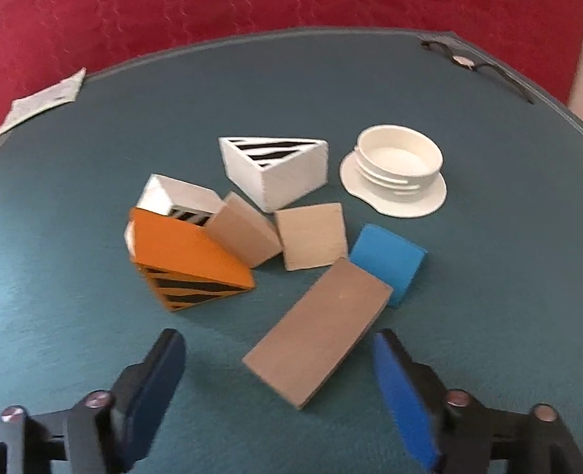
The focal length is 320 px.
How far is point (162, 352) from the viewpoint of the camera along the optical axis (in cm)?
9.4

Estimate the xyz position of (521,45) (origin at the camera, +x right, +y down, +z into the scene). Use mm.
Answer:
(507, -425, 487)

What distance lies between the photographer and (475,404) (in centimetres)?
6.6

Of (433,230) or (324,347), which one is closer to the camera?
(324,347)

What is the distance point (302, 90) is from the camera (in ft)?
0.901

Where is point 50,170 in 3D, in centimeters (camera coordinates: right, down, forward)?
(-20.7, -5.9, 22.0)

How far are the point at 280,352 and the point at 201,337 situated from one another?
0.125 feet

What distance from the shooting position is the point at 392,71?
30.9cm

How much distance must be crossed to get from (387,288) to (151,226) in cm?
9.7

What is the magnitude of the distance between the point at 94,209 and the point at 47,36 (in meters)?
0.417

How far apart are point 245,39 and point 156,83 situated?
16.4 centimetres

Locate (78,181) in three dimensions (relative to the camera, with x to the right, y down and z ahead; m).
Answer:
(-0.161, -0.043, 0.206)

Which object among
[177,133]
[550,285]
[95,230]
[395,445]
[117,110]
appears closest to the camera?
[395,445]

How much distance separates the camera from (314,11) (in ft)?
1.390

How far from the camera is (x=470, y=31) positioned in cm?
46.8

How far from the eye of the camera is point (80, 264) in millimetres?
155

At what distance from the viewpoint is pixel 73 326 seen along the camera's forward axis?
130 millimetres

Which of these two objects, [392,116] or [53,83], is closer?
[392,116]

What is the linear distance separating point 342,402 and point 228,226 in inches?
3.31

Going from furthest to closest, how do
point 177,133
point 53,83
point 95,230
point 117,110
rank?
1. point 53,83
2. point 117,110
3. point 177,133
4. point 95,230

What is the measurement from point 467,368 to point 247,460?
9.4cm

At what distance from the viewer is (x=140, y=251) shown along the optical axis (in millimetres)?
109

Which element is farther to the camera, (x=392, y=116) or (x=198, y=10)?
(x=198, y=10)
